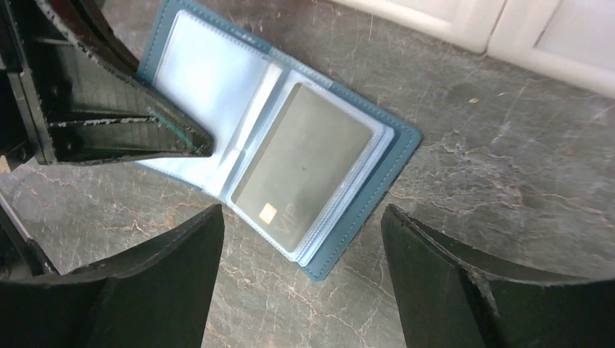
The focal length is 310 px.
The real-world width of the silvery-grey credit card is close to 0.05 metres.
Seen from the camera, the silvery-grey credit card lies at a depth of 0.18 metres.
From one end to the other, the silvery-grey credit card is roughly 0.09 metres.
